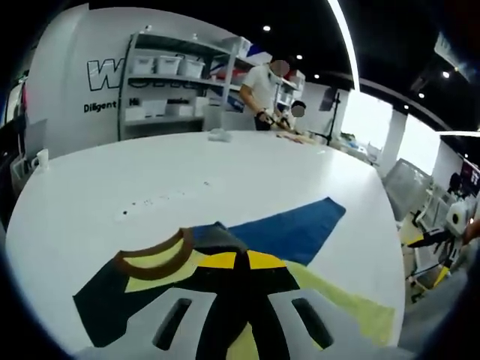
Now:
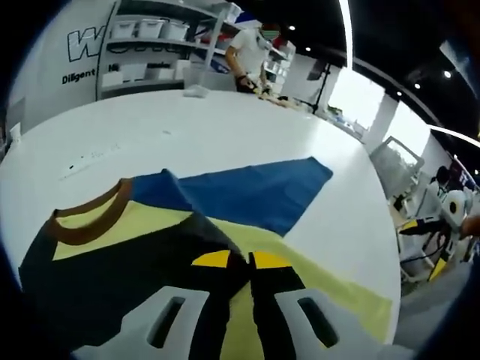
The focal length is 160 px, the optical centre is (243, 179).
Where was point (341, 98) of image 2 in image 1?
[353, 124]
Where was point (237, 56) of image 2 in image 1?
[252, 95]
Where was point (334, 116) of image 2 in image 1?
[347, 142]
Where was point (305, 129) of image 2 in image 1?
[321, 165]
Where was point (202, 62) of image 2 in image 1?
[219, 99]
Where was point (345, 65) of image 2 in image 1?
[353, 88]
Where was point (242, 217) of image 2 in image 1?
[277, 254]
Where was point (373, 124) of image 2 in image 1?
[385, 144]
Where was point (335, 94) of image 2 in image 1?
[347, 119]
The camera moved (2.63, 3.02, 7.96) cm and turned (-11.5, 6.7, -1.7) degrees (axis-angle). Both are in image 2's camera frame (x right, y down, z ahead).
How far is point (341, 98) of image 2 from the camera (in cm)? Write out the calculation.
Same point in image 1: (353, 124)
Lens distortion: too large to triangulate
Estimated depth ≈ 408.2 cm
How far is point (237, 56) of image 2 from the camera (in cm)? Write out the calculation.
Same point in image 1: (252, 95)
Lens distortion: too large to triangulate
Estimated depth ≈ 117.1 cm
